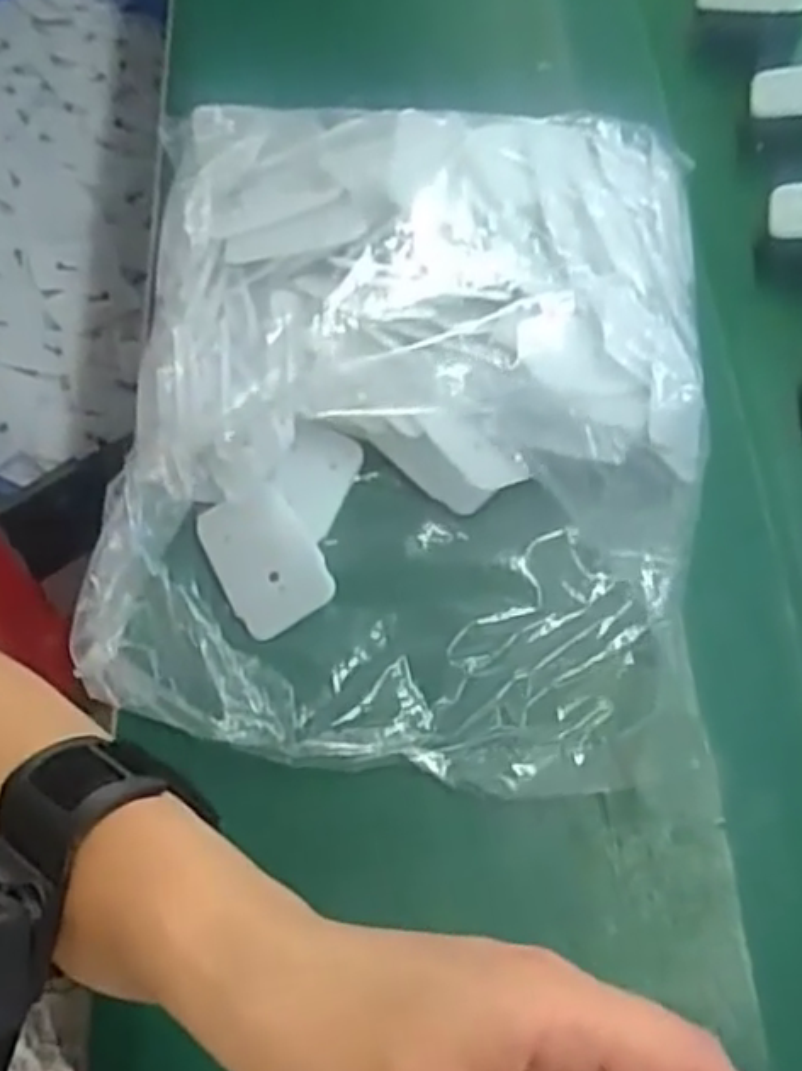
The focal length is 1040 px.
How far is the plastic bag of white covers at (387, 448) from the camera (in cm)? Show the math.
Edges: (456, 114), (460, 787)
Real span ≈ 30.8 cm
Apparent span = √((460 - 456)² + (787 - 114)²) = 673 px
Distance = focal length × real span / apparent span = 1040 × 30.8 / 673 = 47.6 cm
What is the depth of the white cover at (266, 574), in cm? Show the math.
Edges: (226, 501), (287, 630)
Real span ≈ 6.4 cm
Apparent span = √((287 - 226)² + (630 - 501)²) = 143 px
Distance = focal length × real span / apparent span = 1040 × 6.4 / 143 = 46.5 cm
